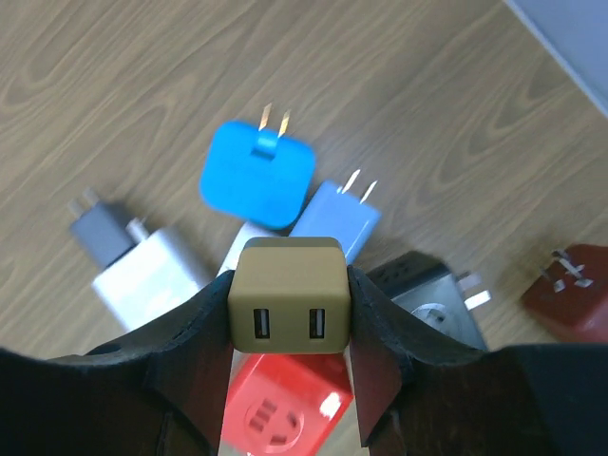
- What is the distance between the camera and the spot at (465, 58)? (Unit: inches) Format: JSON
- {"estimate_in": 9.7}
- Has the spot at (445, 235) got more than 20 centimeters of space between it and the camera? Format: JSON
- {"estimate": true}
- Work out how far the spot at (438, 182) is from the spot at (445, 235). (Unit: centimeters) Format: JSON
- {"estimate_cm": 3.5}
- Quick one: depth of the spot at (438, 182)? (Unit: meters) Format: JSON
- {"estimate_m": 0.249}
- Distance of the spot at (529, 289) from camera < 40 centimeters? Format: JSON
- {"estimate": true}
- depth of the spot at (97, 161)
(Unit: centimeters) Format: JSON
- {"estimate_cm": 24.7}
